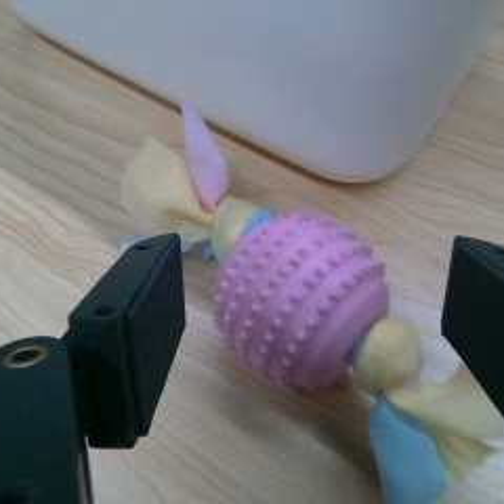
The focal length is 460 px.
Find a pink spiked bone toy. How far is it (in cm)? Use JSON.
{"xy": [305, 324], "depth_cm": 12.6}
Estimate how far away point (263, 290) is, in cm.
13.0
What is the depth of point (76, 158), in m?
0.217
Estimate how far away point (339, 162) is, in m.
0.192
